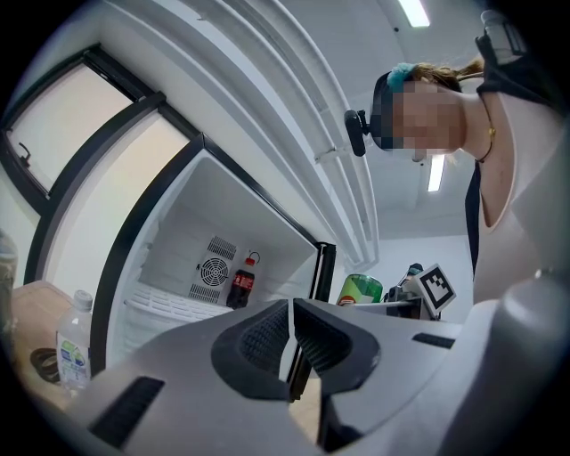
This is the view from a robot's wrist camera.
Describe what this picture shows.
A fisheye view past a gripper's dark jaws shows an open, mostly empty fridge with a bottle inside, and a person with a head-mounted device leaning in from the right.

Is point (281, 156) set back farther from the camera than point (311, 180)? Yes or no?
no

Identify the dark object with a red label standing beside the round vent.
A bottle of cola

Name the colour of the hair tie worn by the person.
The hair tie is teal.

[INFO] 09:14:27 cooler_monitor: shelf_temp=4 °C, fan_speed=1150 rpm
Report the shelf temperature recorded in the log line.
4 °C

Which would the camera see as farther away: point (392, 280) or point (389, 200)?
point (389, 200)

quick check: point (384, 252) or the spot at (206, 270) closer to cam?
the spot at (206, 270)

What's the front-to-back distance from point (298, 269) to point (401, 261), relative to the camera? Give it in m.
1.7 meters

